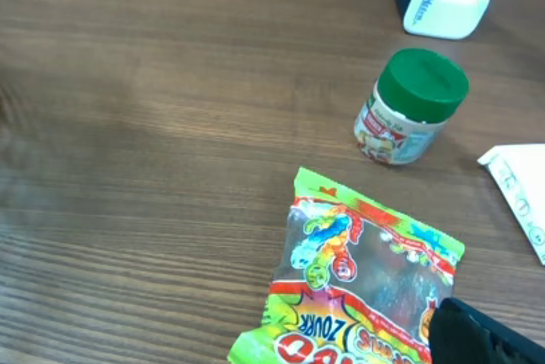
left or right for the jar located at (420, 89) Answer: Right, judging by the image.
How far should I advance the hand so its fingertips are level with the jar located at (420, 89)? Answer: About 0.26m along the axis.
